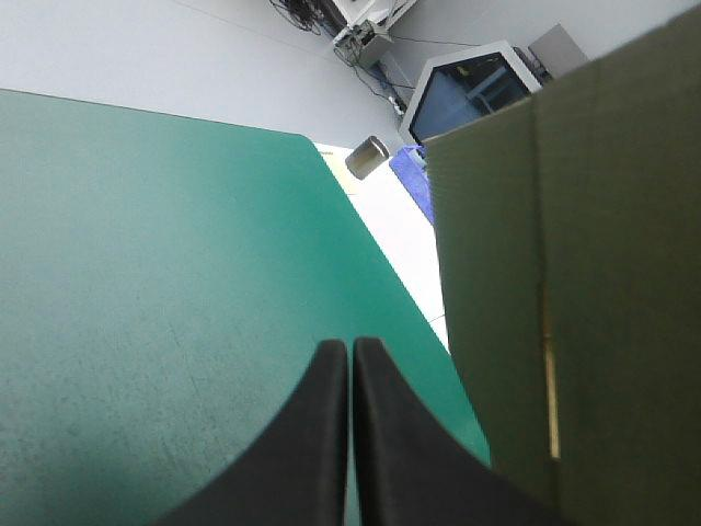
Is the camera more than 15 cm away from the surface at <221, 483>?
No.
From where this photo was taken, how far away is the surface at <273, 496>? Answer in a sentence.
The surface at <273, 496> lies at roughly 6.3 cm from the camera.
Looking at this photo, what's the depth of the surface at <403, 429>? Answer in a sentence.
The surface at <403, 429> sits 8.1 cm from the camera.
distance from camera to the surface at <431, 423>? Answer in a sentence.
The distance between the camera and the surface at <431, 423> comes out to 8.2 cm.
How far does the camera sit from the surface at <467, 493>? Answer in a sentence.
Measured from the camera, the surface at <467, 493> is 6.4 cm away.
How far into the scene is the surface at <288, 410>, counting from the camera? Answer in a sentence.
The distance between the camera and the surface at <288, 410> comes out to 8.5 cm.
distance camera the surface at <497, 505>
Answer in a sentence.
The depth of the surface at <497, 505> is 6.1 cm.
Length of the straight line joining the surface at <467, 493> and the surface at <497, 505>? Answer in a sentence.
The Euclidean distance from the surface at <467, 493> to the surface at <497, 505> measures 0.4 cm.
